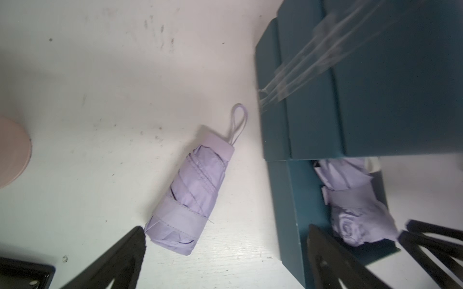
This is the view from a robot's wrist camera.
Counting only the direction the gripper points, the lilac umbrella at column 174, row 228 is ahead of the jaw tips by 7.9 cm.
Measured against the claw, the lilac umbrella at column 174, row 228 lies left.
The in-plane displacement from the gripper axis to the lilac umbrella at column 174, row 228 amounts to 7.0 cm left and 9.9 cm down.
